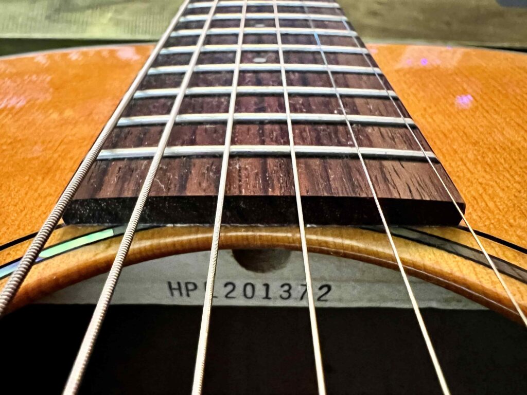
Tell me the distance from the viewpoint to the fret wire at (268, 150). Answer in centimeters.
roughly 9.1 cm
how big is the fret wire at (268, 150) lengthwise
Answer in centimeters.
roughly 5.5 cm
